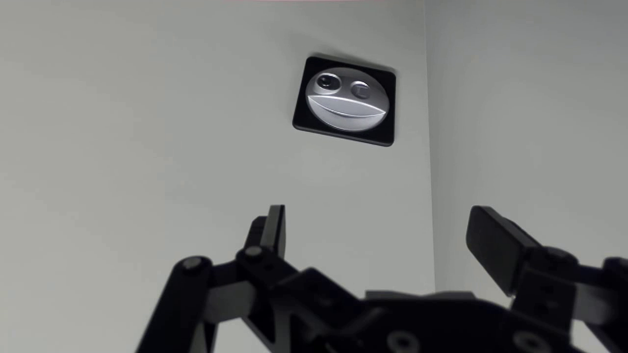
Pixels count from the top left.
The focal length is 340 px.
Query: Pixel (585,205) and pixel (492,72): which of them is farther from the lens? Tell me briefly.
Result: In this photo, of pixel (585,205) and pixel (492,72), the more distant one is pixel (492,72).
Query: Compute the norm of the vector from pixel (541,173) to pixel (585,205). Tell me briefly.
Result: Between pixel (541,173) and pixel (585,205), the distance is 58 mm.
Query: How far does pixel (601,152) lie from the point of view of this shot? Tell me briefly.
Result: Measured from the camera, pixel (601,152) is 435 mm away.
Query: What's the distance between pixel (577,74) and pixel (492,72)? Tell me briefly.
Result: A straight line from pixel (577,74) to pixel (492,72) would be 157 mm long.
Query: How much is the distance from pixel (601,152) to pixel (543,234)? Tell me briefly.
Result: The straight-line distance between pixel (601,152) and pixel (543,234) is 176 mm.
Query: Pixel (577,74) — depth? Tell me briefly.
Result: In camera coordinates, pixel (577,74) has a depth of 508 mm.
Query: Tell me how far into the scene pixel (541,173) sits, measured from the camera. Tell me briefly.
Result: In camera coordinates, pixel (541,173) has a depth of 396 mm.
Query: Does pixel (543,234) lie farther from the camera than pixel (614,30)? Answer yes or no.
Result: No.
